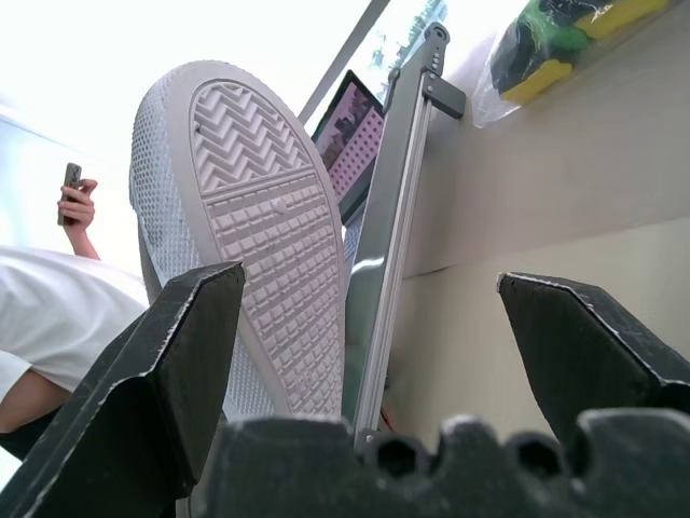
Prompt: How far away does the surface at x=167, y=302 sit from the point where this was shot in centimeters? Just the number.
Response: 7.2

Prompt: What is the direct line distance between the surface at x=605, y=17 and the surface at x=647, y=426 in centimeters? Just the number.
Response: 40.6

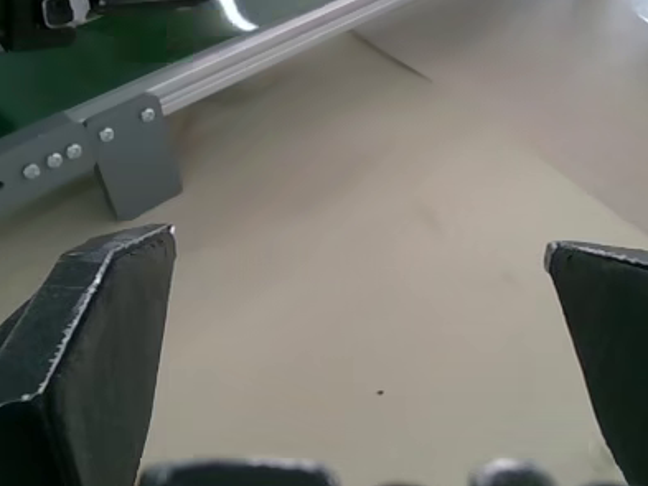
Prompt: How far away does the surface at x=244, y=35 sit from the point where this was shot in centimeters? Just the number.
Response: 34.3

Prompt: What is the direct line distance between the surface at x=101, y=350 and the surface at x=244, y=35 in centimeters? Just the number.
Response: 30.0

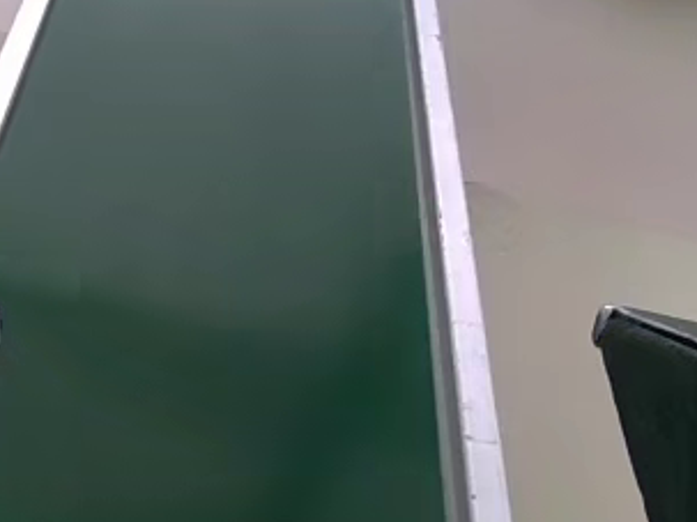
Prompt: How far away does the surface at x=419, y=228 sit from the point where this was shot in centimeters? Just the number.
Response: 17.3

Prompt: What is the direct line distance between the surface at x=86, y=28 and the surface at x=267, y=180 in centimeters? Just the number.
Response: 5.7

